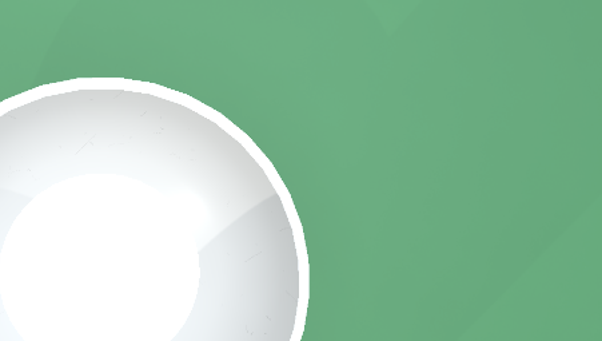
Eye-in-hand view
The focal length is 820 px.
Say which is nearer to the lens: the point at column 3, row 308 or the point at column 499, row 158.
Closer: the point at column 3, row 308
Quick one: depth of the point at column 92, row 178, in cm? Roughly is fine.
The point at column 92, row 178 sits about 24 cm away.
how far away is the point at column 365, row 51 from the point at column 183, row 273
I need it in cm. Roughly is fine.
9 cm or so.
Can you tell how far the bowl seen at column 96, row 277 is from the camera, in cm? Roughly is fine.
I'd say 24 cm.
